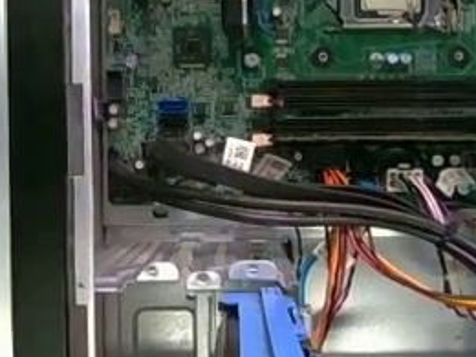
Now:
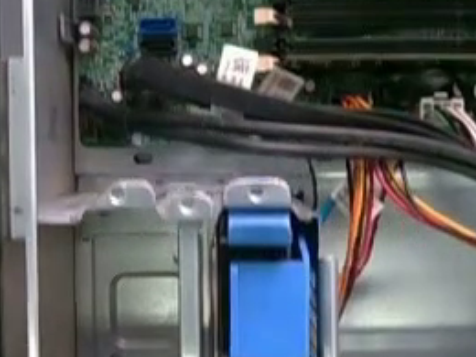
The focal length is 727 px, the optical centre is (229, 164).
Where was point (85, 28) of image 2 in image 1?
[113, 109]
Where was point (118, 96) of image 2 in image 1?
[140, 164]
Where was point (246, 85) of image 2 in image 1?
[245, 168]
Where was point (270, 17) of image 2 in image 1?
[264, 102]
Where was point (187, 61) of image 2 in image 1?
[197, 136]
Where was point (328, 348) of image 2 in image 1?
out of view
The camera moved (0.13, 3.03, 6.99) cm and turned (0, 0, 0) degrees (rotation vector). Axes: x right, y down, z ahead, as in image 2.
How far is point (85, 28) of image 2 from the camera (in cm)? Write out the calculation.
Same point in image 1: (113, 109)
Lens distortion: small
Without the rotation = (113, 109) rotated by (0, 0, 0) degrees = (113, 109)
Disparity in y = 109 − 28 = 81 px
Pixels from centre = 109 − 164 = -55 px
Depth = (focal length × move down − pixels from centre × move ahead) / disparity = (727 × 3.03 − (-55) × 6.99) / 81 = (2202.81 − (-384.45)) / 81 = 2587.26 / 81 = 31.9 cm
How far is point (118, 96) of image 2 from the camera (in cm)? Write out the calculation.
Same point in image 1: (140, 164)
Lens distortion: small
Without the rotation = (140, 164) rotated by (0, 0, 0) degrees = (140, 164)
Disparity in y = 164 − 96 = 68 px
Pixels from centre = 164 − 164 = 0 px
Depth = (focal length × move down − pixels from centre × move ahead) / disparity = (727 × 3.03 − 0 × 6.99) / 68 = (2202.81 − 0) / 68 = 2202.81 / 68 = 32.4 cm
